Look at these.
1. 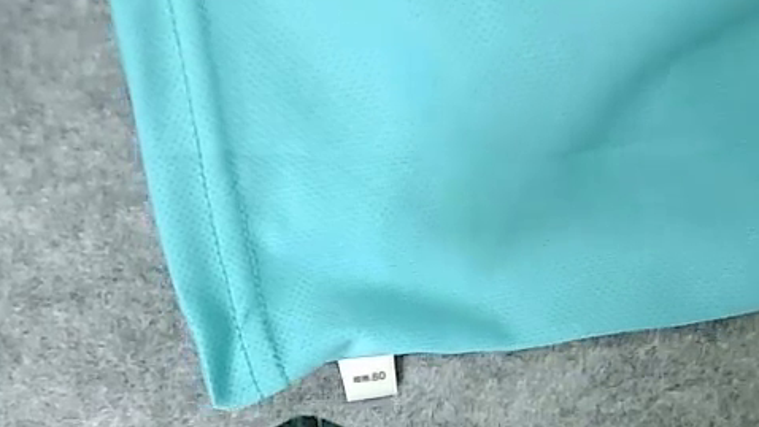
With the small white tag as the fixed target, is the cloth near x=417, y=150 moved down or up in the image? down
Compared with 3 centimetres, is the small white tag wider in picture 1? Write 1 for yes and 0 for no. 0
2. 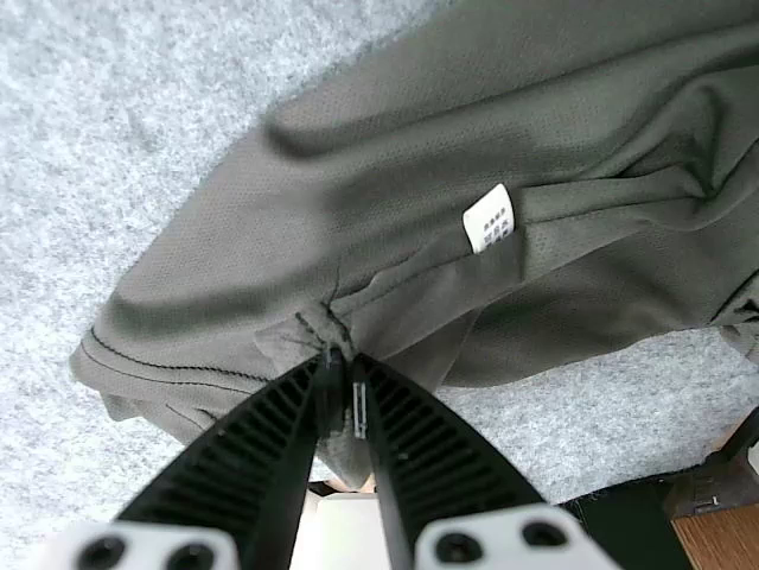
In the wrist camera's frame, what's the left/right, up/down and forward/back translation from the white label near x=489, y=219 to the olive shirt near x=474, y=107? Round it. 1 centimetre left, 3 centimetres up, 1 centimetre back
